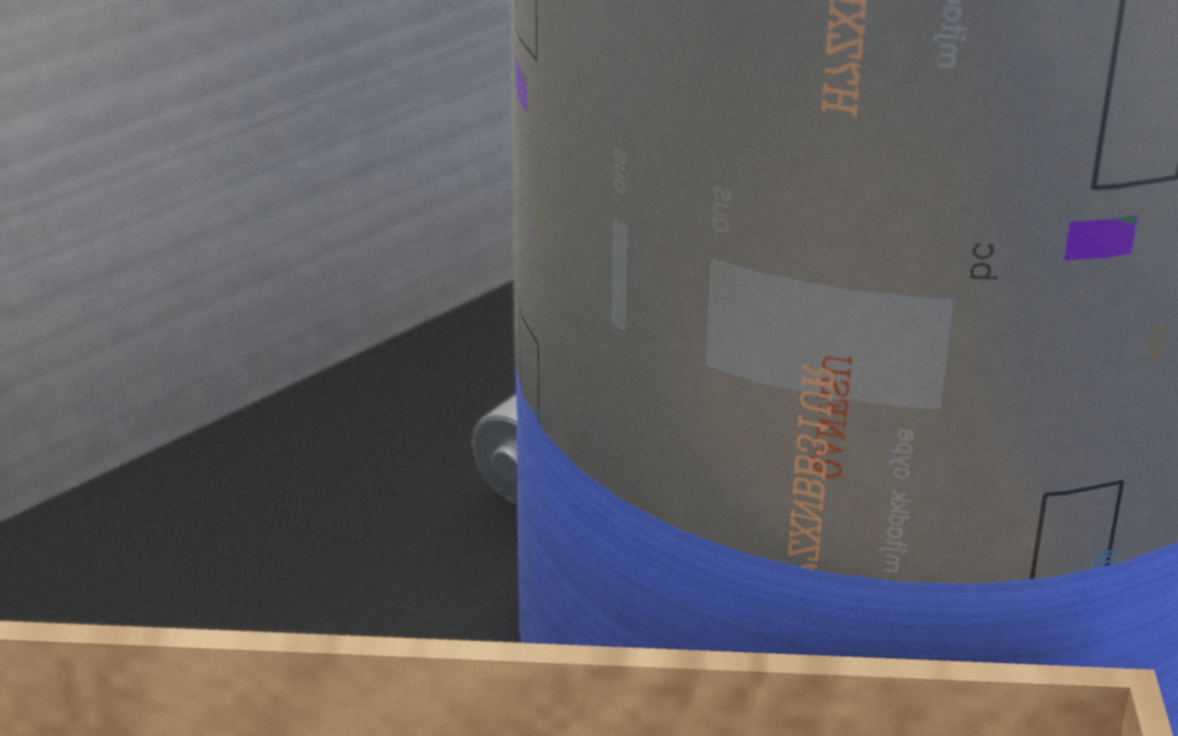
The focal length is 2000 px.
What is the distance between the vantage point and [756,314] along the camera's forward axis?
0.185m

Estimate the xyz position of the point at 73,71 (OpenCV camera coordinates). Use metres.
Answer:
(-0.065, -0.037, 0.252)

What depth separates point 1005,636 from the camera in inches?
7.87

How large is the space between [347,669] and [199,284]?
10.1cm

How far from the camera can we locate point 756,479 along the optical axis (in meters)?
0.195

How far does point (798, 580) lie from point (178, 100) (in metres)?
0.115

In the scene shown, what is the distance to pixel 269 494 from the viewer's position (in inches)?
10.89

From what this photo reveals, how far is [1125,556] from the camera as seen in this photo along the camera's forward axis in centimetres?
19.9

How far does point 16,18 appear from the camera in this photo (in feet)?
0.797

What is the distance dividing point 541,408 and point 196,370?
0.282ft

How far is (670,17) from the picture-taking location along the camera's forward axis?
0.176m

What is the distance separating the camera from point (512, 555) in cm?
26.5

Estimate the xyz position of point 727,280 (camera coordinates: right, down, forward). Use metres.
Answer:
(0.013, -0.008, 0.185)

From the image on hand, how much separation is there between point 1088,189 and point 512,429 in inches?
4.37

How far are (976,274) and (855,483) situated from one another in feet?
0.083

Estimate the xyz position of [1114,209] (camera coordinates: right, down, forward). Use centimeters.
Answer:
(4.6, -1.4, 17.5)

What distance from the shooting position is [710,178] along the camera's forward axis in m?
0.181

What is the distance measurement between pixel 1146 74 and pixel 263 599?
0.136 meters

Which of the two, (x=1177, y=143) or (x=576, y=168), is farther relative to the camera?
(x=576, y=168)

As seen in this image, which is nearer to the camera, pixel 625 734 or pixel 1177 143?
pixel 1177 143
